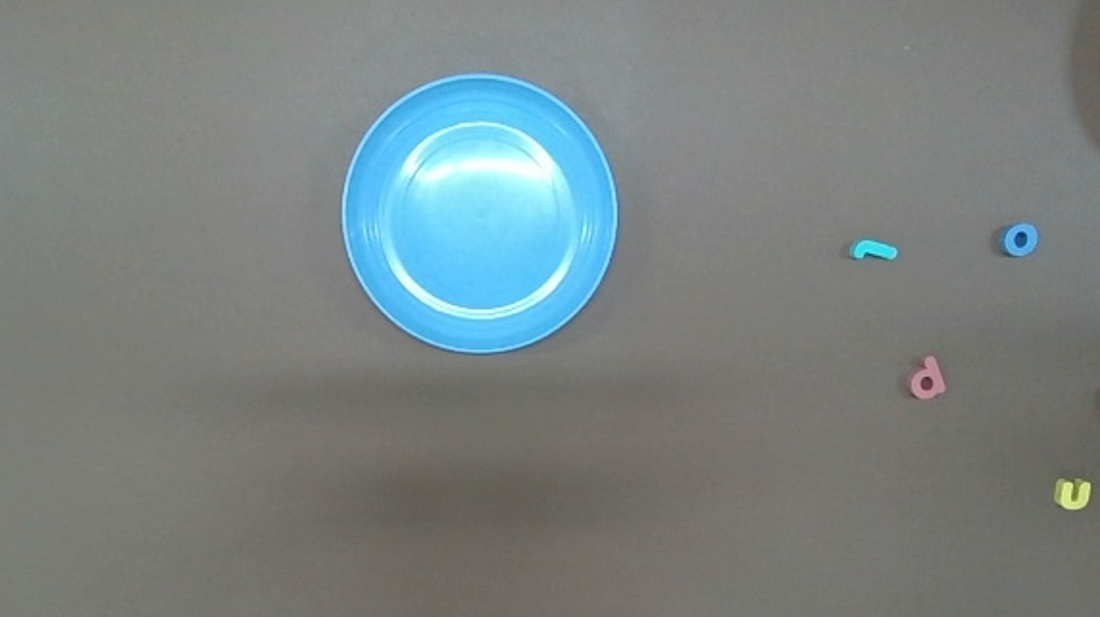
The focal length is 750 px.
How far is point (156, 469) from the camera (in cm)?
58.6
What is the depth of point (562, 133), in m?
0.54
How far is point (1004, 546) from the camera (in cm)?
61.0
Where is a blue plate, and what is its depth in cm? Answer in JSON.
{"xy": [479, 210], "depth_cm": 55.2}
